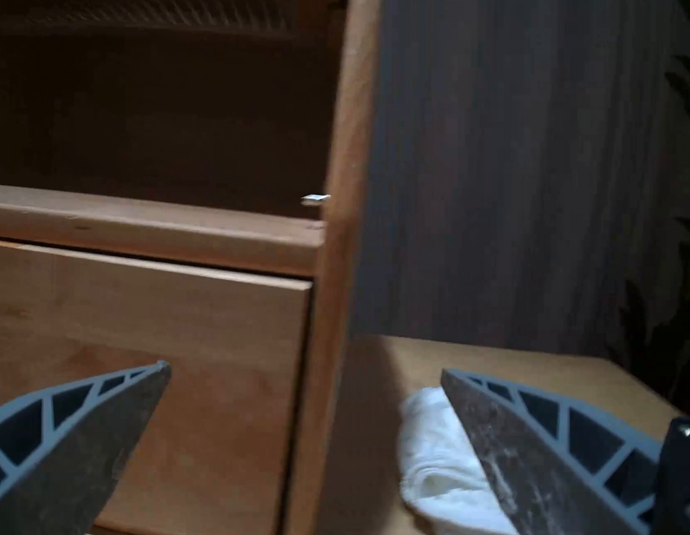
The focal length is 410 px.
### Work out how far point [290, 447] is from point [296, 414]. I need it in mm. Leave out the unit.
19

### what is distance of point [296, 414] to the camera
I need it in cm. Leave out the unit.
18.1

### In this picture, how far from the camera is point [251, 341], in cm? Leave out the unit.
16.3

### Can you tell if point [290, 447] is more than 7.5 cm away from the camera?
yes

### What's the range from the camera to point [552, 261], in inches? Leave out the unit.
41.9

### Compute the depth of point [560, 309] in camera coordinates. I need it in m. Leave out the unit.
1.102

